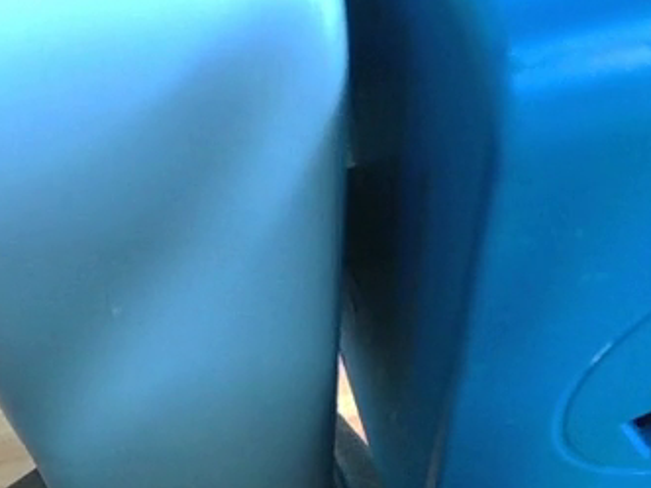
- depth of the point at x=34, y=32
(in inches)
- It's roughly 1.7 inches from the lens.
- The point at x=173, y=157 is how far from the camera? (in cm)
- About 4.7 centimetres.
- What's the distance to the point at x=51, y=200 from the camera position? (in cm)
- Looks like 4.7 centimetres.
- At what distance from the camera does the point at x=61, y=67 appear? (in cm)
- It's about 4.3 centimetres away.
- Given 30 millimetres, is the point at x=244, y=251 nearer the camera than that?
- no
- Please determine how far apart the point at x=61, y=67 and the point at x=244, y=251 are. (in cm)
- Around 1.6 centimetres, point to point.
